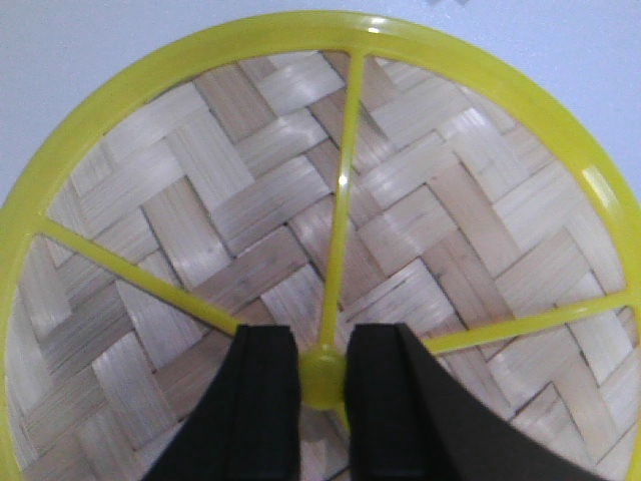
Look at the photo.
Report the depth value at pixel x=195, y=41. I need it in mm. Depth: 159 millimetres.
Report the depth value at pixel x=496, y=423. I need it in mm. Depth: 79 millimetres.
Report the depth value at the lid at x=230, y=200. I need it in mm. Depth: 150 millimetres.
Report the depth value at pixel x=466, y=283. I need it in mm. Depth: 147 millimetres.
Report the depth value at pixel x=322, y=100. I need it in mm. Depth: 161 millimetres.
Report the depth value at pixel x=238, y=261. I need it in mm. Depth: 145 millimetres.
